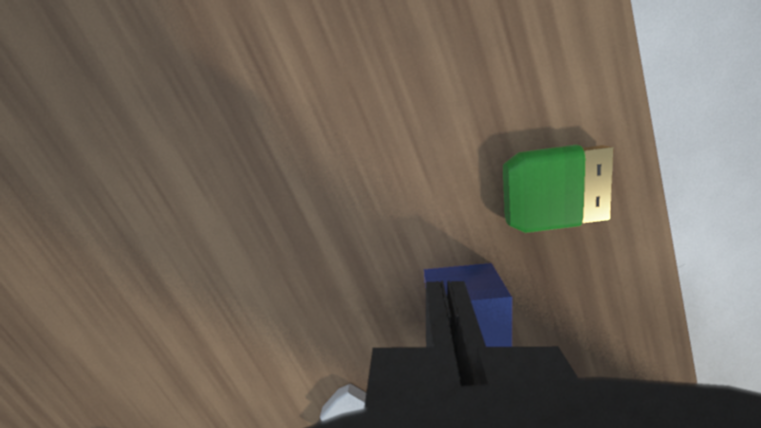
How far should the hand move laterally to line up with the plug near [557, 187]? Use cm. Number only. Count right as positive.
+4.7
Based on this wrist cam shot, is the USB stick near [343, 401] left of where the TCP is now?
yes
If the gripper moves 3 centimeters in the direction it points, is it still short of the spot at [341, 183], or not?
yes
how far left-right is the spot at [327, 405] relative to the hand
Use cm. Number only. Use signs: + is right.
-4.8
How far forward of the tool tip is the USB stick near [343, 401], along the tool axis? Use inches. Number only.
1.9
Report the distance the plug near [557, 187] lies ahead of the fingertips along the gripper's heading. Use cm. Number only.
4.8
